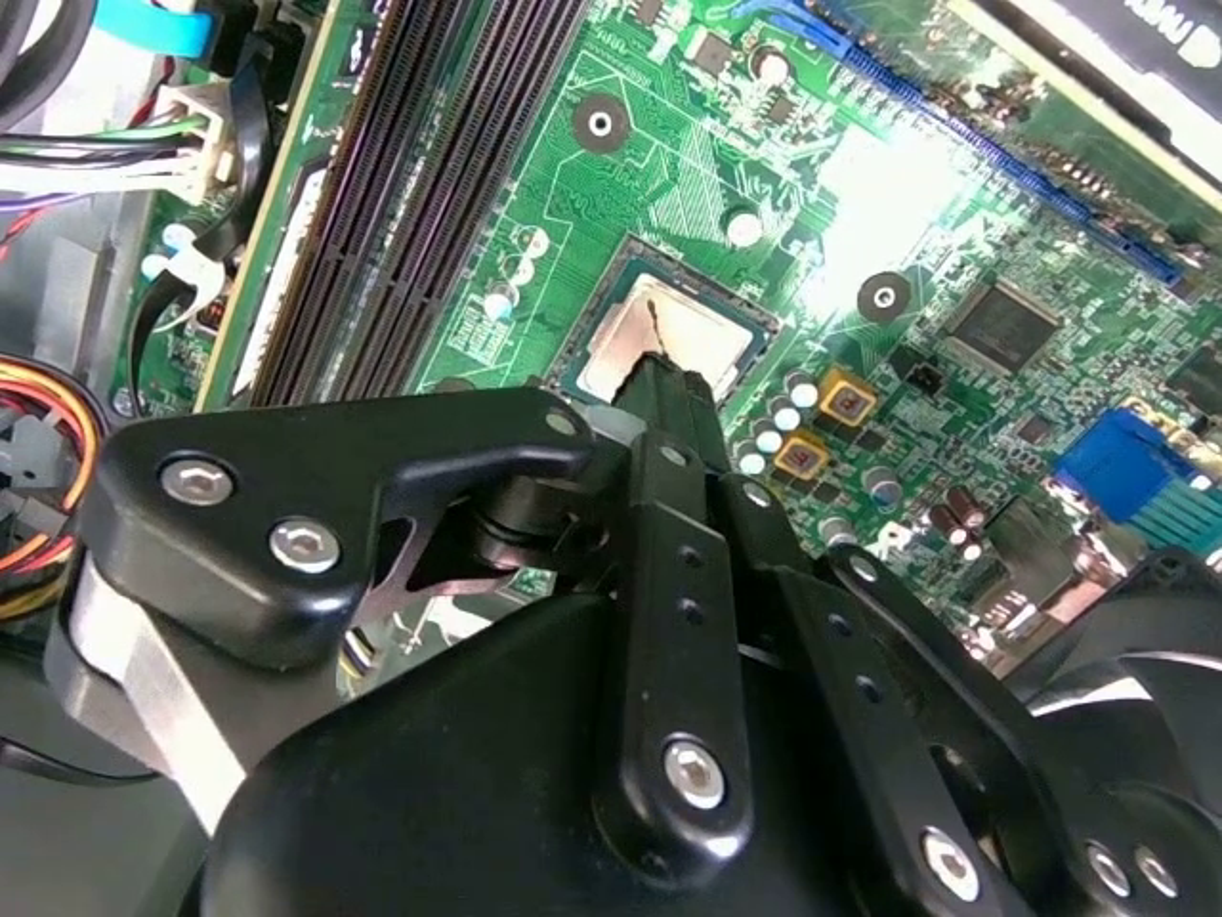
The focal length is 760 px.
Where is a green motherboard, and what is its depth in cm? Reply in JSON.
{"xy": [722, 201], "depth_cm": 16.7}
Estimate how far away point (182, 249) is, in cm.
16.3
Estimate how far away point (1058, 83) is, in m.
0.089
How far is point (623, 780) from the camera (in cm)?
6.1
